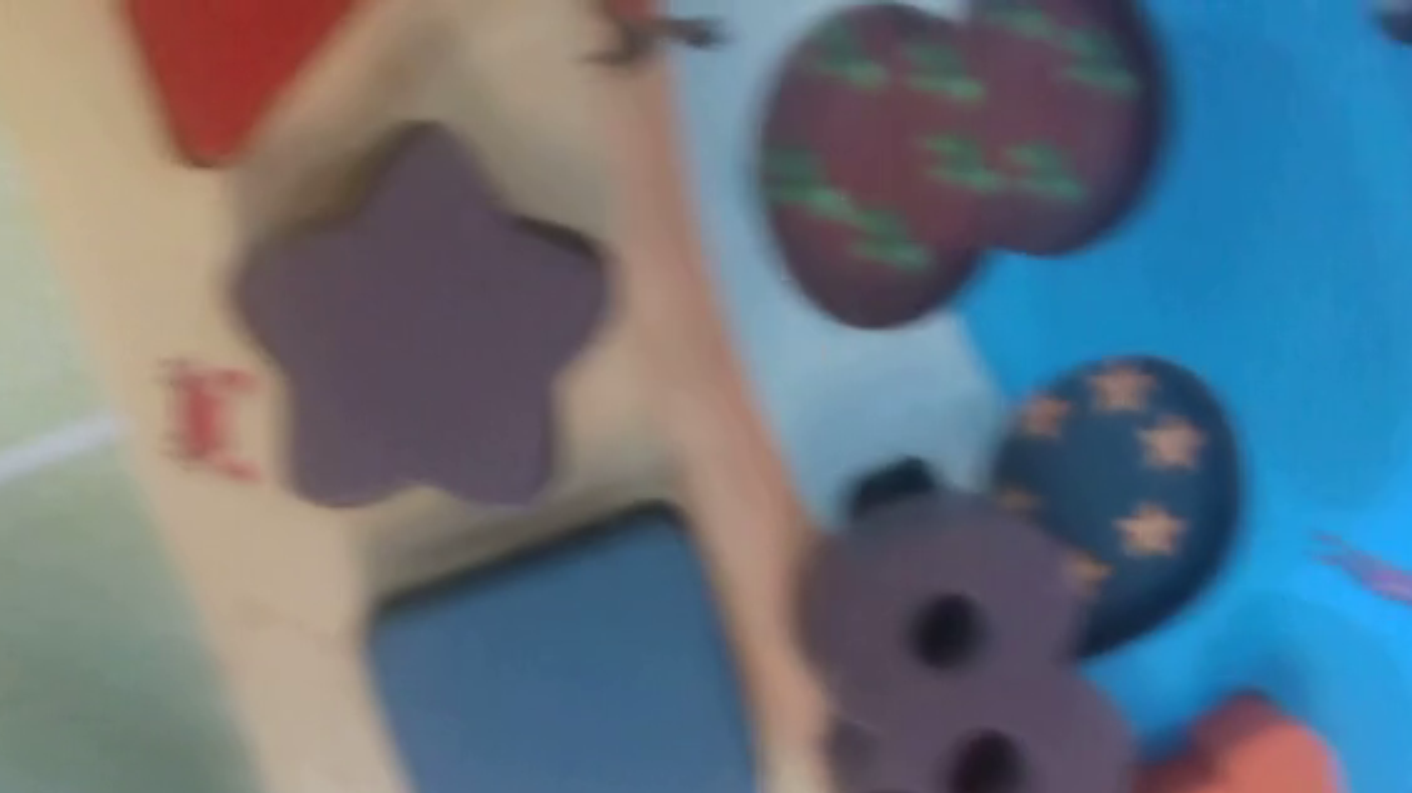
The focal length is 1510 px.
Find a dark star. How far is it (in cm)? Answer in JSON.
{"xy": [419, 316], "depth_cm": 13.4}
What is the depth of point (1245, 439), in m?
0.152
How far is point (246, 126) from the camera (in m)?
0.133
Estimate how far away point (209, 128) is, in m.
0.133
